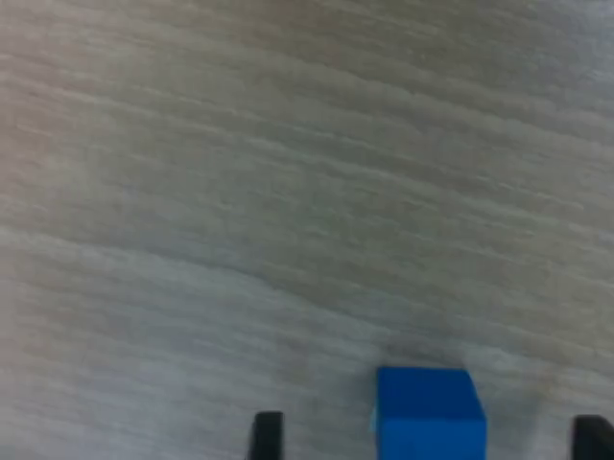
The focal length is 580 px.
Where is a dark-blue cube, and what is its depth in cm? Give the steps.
Pixel: (432, 419)
Opposite edges: (377, 413), (484, 413)
Span in the image = 484 - 377 = 107 px
Real span ≈ 2.6 cm
Distance from the camera = focal length · real span / span in the image = 580 · 2.6 / 107 = 14.1 cm
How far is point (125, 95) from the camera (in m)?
0.152
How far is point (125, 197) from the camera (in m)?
0.159
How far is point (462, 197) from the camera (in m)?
0.151
